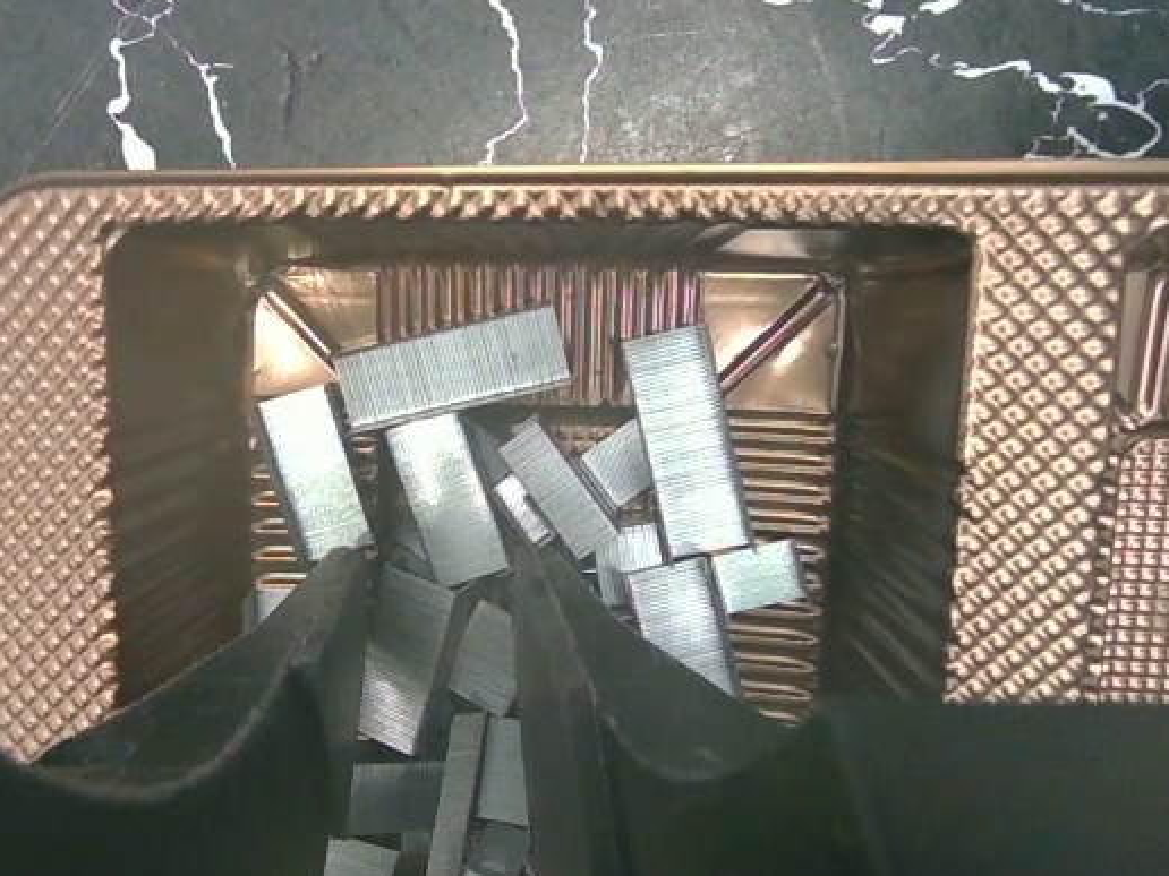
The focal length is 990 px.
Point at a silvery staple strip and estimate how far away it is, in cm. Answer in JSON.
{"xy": [488, 361], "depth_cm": 14.8}
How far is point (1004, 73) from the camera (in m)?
0.14
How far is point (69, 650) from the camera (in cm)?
12.0
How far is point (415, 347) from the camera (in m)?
0.15
